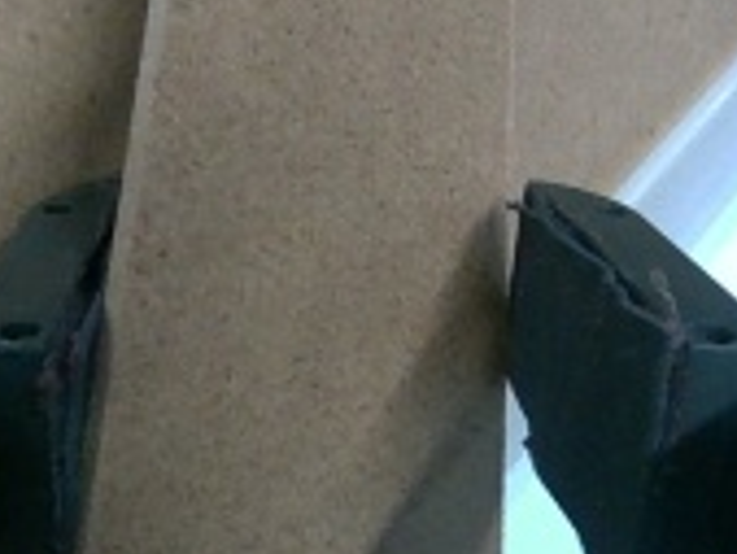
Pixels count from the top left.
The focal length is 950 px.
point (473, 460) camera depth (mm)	94
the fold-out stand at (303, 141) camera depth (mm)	92
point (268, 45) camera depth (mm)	92
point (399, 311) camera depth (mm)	93
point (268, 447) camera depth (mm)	85
